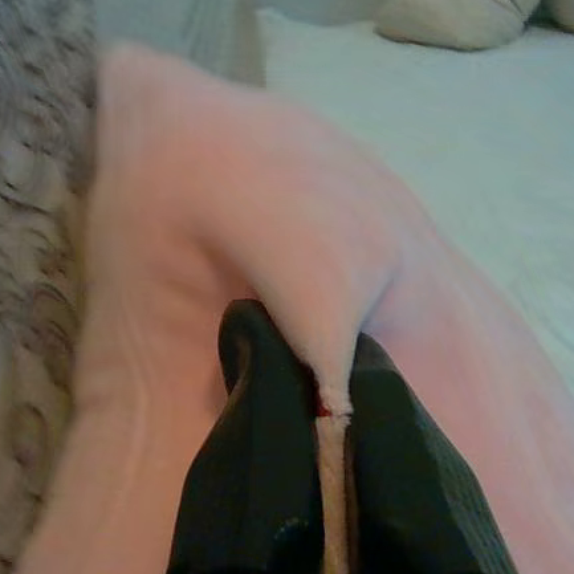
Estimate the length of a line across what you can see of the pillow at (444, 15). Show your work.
Real span ≈ 25.8 cm
Edge pixels: (377, 15), (528, 15)
Span in pixels = 528 − 377 = 151 px
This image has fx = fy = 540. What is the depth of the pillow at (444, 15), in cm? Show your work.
Depth = focal length × real span / span in pixels = 540 × 25.8 / 151 = 92.3 cm
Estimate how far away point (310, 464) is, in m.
0.063
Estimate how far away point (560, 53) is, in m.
0.878
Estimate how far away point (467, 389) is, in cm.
13.0
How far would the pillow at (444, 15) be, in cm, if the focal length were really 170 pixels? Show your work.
Depth = focal length × real span / span in pixels = 170 × 25.8 / 151 = 29.0 cm
